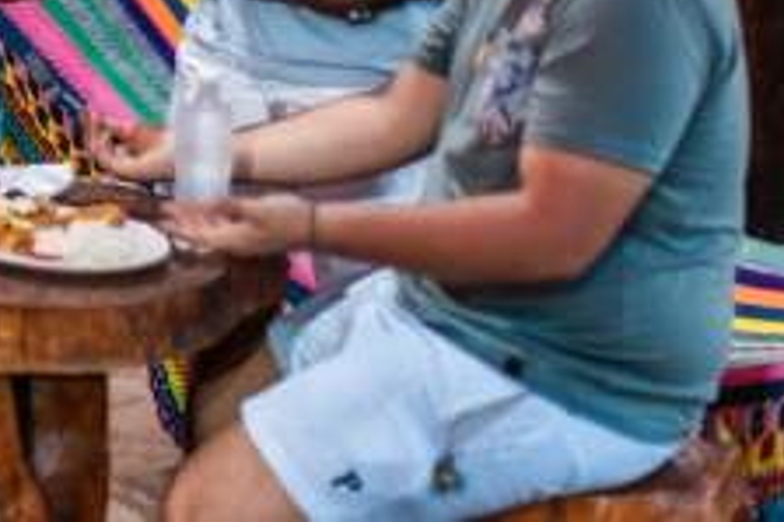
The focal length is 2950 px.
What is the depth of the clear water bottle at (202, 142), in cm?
327.3
